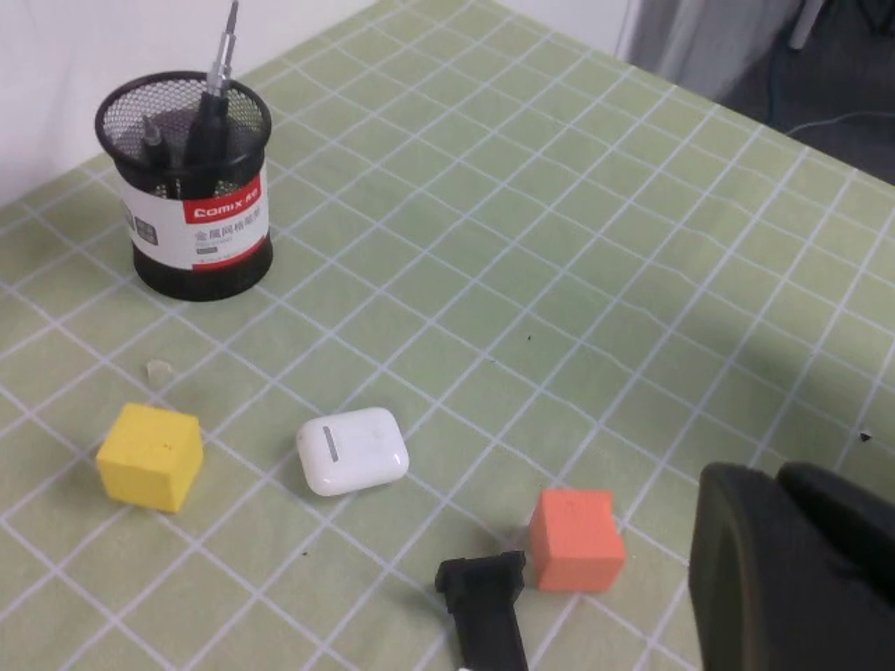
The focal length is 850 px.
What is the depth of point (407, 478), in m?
0.459
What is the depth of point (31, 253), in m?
0.539
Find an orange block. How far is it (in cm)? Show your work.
Location: (574, 540)
Edge pixels: (577, 489), (577, 592)
Size in pixels = 592 - 489 = 103 px
True size ≈ 5.0 cm
Depth = focal length * true size / size in pixels = 850 * 5.0 / 103 = 41.3 cm
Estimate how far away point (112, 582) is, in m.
0.402
